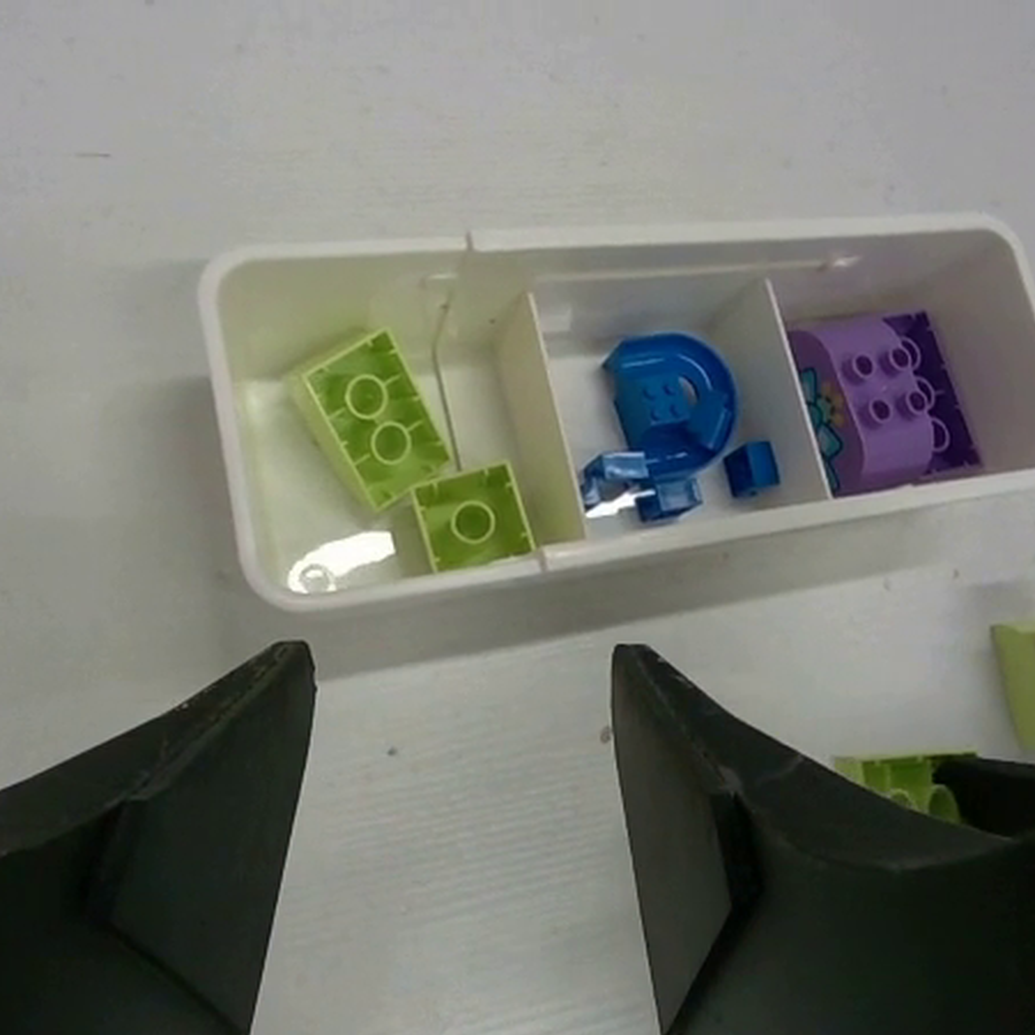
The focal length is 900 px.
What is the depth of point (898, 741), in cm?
32.5
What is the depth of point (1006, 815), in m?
0.224
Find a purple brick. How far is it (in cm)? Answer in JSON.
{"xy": [859, 357], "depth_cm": 29.8}
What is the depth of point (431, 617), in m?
0.287
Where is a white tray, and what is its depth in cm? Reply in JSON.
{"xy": [507, 323], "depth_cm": 29.1}
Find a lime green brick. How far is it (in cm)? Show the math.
Position in the image: (357, 396)
Edges: (334, 349), (406, 493)
Size in pixels = √((406 − 334)² + (493 − 349)²) = 161 px
Real size ≈ 4.9 cm
Distance = focal length × real size / size in pixels = 900 × 4.9 / 161 = 27.4 cm
